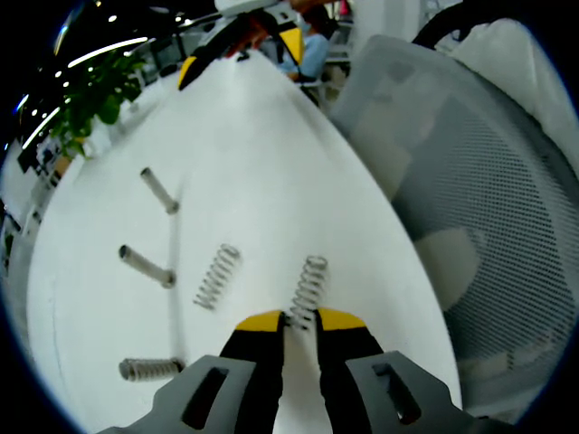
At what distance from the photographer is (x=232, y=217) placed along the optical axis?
6.52 inches

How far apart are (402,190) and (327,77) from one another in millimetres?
2500

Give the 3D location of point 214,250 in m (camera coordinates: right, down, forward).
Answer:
(-0.067, 0.024, 0.148)

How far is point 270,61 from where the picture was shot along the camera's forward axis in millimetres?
570

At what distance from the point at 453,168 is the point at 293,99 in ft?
0.942

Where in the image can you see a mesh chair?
(470, 227)

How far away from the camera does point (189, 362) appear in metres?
0.098

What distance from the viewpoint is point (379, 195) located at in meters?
0.170

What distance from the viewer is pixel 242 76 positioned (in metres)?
0.452

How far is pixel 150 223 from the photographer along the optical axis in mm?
168

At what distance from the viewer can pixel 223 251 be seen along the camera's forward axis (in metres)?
0.147

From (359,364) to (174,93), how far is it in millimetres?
819

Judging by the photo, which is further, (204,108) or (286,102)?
(204,108)

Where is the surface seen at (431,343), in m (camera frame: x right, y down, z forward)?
(0.101, 0.091, 0.095)

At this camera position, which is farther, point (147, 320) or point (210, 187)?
point (210, 187)

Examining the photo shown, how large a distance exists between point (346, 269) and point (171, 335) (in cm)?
14.8

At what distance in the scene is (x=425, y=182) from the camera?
16.6cm

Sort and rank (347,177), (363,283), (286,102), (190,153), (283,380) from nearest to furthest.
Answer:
(283,380)
(363,283)
(347,177)
(190,153)
(286,102)
